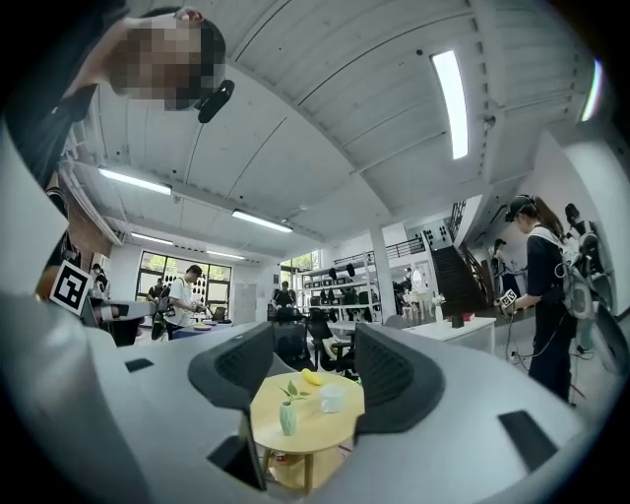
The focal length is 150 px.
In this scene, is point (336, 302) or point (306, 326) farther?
point (336, 302)

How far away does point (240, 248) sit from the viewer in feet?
13.825

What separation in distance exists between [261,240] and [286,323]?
2934 millimetres

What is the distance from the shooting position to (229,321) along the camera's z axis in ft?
12.984

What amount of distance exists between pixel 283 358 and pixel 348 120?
2.814m

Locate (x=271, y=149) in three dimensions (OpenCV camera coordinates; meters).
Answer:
(-0.540, -1.227, 1.582)

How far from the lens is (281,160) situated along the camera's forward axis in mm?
1772

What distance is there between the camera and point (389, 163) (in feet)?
5.980

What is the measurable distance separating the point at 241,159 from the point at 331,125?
1.207 meters

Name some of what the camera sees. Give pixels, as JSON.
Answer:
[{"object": "table", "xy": [320, 422]}]

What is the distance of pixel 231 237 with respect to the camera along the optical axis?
3811mm

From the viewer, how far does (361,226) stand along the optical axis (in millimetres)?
3398

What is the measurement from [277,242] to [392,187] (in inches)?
131.28

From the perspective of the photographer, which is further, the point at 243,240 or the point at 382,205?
the point at 243,240

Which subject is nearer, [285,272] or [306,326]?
[306,326]

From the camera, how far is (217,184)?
2006 millimetres

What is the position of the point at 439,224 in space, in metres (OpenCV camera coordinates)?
(7.439, -1.438, 7.298)

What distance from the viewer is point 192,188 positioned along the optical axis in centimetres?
192.3
